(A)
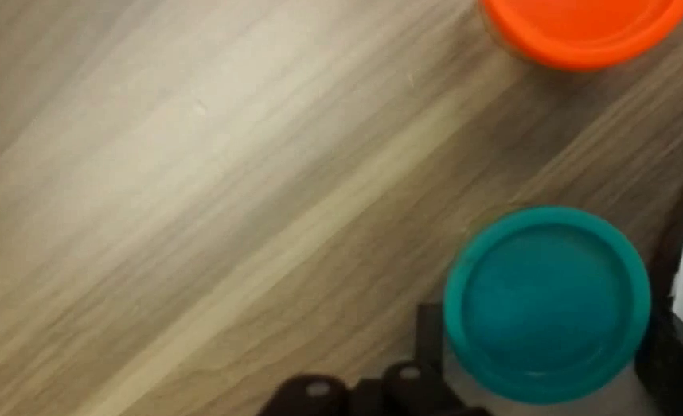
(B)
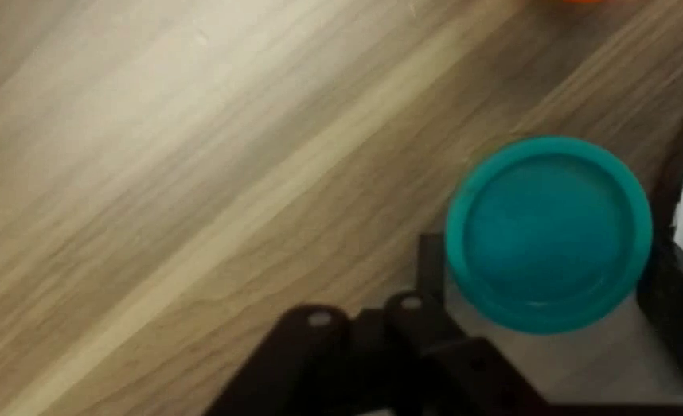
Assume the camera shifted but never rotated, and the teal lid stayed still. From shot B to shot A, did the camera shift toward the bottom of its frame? no
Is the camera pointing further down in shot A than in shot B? no
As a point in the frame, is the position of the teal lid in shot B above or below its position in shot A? above
